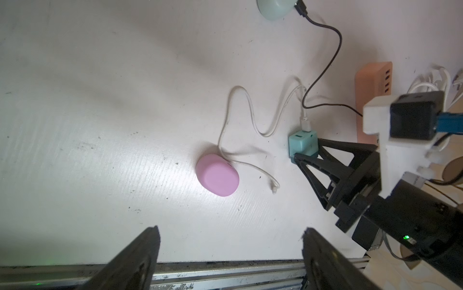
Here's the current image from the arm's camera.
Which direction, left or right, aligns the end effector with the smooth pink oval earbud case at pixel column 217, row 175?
To line up with the smooth pink oval earbud case at pixel column 217, row 175, the gripper must shift left.
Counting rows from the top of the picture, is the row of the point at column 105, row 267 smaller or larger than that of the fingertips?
The row number is larger for the point at column 105, row 267.
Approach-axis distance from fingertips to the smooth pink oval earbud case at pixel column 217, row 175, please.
Along the tool axis, the smooth pink oval earbud case at pixel column 217, row 175 sits beyond the tool tip by 96 millimetres.
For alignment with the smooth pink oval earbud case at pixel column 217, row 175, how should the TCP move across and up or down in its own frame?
The sideways and vertical offset from the gripper's axis to the smooth pink oval earbud case at pixel column 217, row 175 is 16 millimetres left and 31 millimetres down.
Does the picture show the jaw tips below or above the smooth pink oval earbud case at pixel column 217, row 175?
The jaw tips appear below the smooth pink oval earbud case at pixel column 217, row 175 in the picture.
